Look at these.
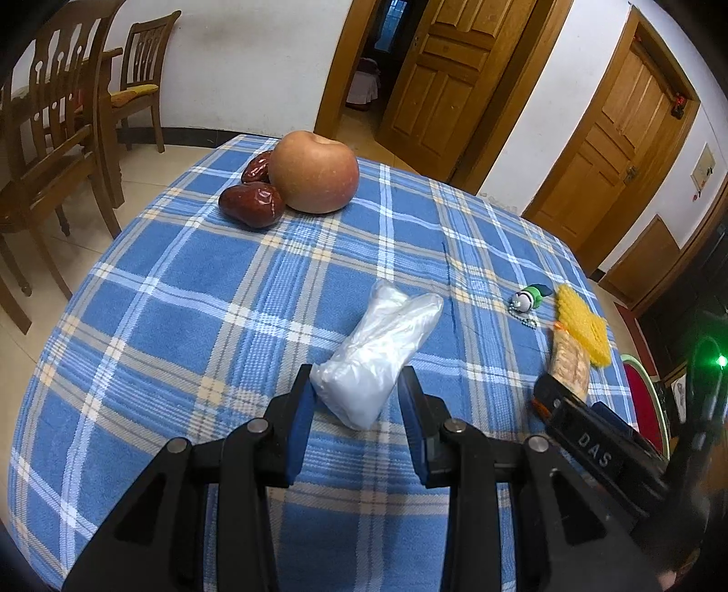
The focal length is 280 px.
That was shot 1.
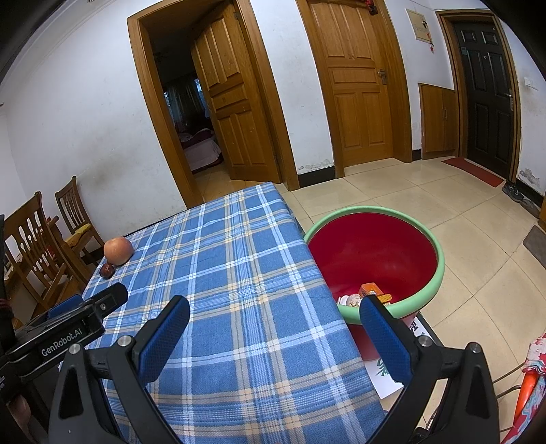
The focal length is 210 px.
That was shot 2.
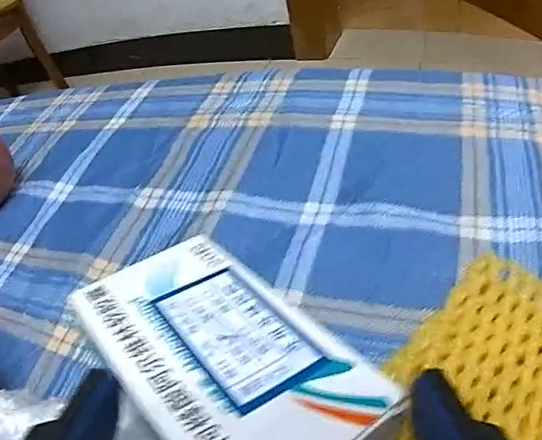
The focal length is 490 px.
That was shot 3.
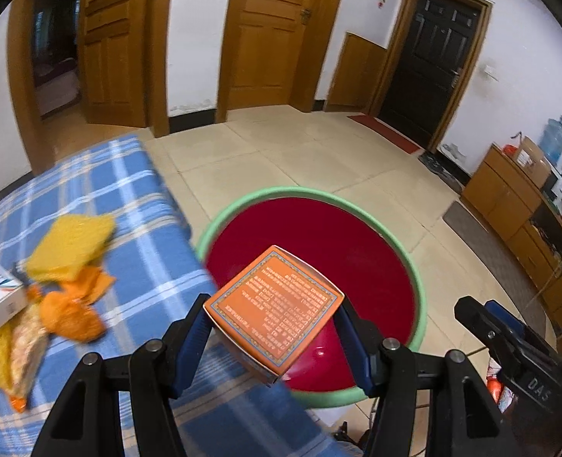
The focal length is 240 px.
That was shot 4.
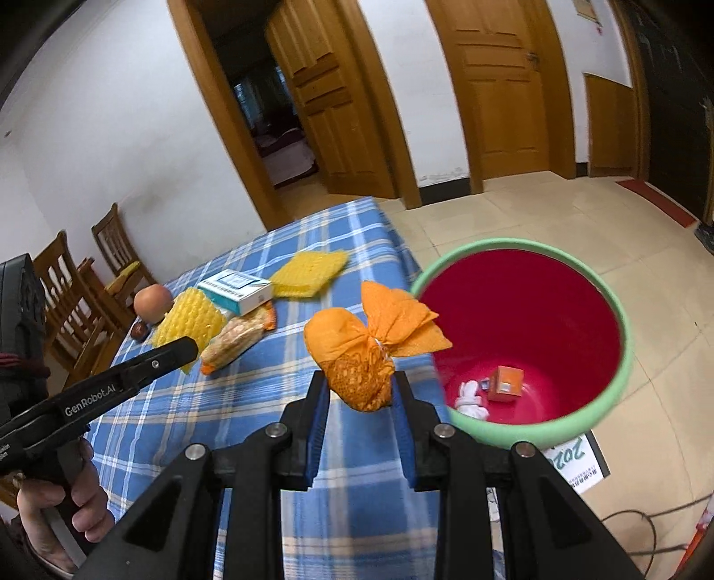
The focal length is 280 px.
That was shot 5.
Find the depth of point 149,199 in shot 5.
131.4 cm

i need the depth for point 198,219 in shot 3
21.9 cm

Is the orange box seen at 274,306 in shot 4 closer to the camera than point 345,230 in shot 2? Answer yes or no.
yes

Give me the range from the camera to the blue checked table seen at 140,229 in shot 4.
18.6 cm

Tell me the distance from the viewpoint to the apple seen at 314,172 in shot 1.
18.5 cm

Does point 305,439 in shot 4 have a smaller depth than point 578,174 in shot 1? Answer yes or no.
yes

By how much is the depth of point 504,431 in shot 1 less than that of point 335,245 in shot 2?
27.1 cm

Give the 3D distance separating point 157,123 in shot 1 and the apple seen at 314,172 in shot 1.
169.9 cm

